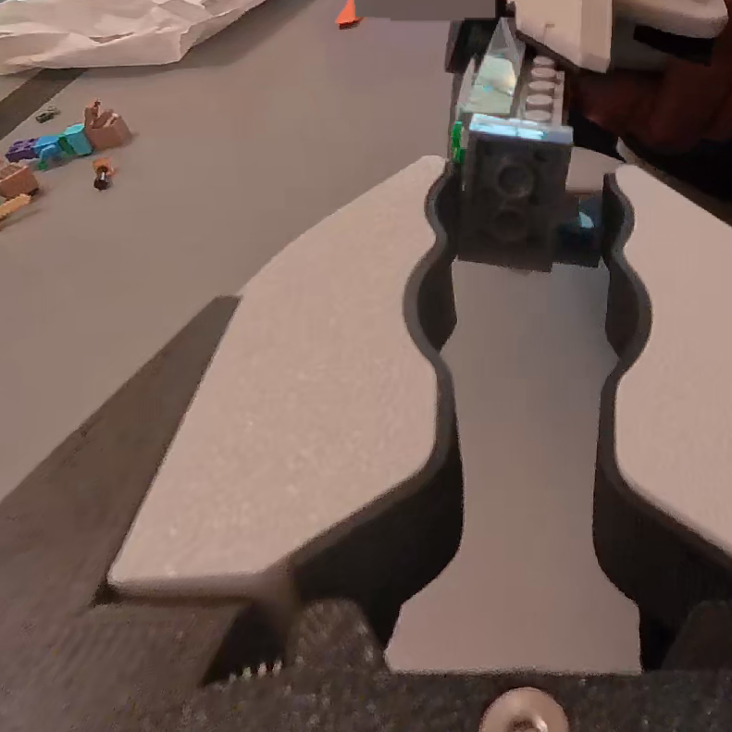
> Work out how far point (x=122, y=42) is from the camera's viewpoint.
54.1 cm
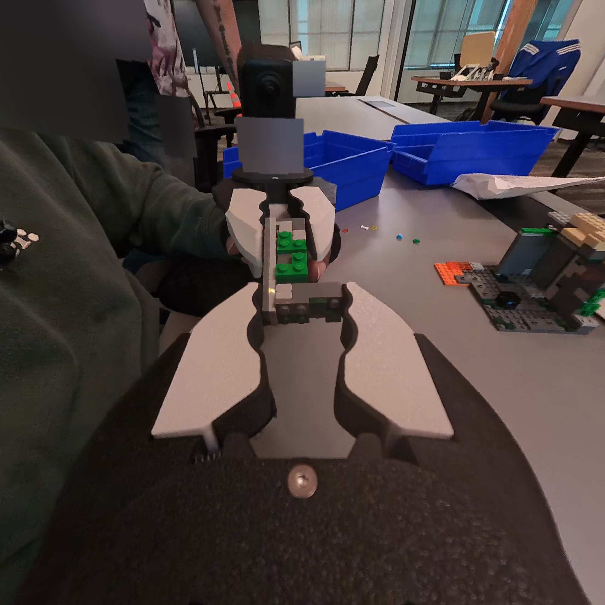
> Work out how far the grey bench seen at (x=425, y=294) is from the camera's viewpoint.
33.7 cm
